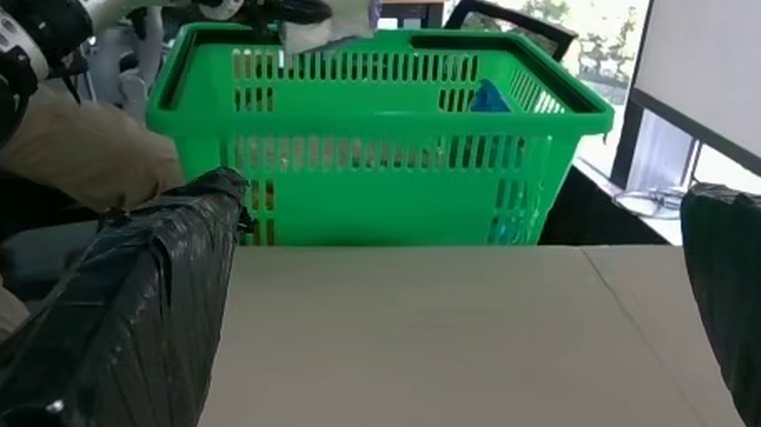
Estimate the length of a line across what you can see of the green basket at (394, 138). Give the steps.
Actual size ~ 35.7 cm
Endpoints: (160, 131), (577, 144)
Size in pixels = sqrt((577 - 160)**2 + (144 - 131)**2) = 417 px
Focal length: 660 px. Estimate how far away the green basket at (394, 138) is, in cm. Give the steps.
Depth = focal length * actual size / size in pixels = 660 * 35.7 / 417 = 56.5 cm
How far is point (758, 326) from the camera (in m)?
0.08
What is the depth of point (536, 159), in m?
0.60
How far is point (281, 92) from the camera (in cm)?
77.0
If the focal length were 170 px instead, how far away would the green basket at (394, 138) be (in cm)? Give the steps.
Depth = focal length * actual size / size in pixels = 170 * 35.7 / 417 = 14.6 cm
